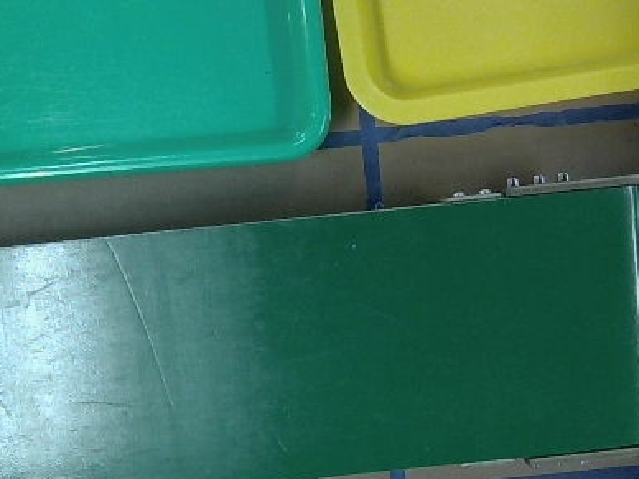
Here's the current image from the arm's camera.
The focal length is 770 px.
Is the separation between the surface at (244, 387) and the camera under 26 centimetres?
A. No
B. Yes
A.
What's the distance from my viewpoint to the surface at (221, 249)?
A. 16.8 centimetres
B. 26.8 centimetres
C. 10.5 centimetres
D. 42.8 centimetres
D.
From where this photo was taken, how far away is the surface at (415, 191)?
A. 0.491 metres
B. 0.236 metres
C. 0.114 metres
A.
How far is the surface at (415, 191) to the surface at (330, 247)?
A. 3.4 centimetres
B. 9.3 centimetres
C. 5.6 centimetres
B.
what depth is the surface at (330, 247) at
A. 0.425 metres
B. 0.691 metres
A.
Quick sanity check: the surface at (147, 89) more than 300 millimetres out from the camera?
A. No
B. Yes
B.
